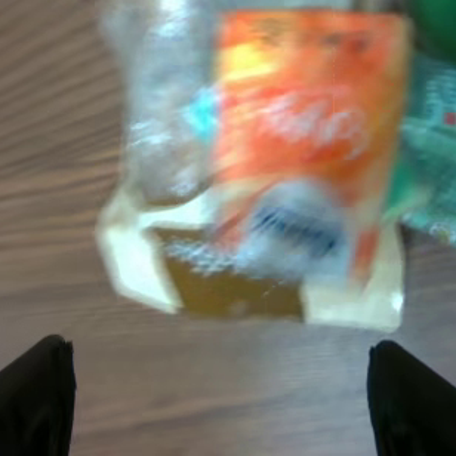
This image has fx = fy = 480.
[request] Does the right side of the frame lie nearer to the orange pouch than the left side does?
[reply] Yes.
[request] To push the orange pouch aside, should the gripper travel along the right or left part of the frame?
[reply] Right.
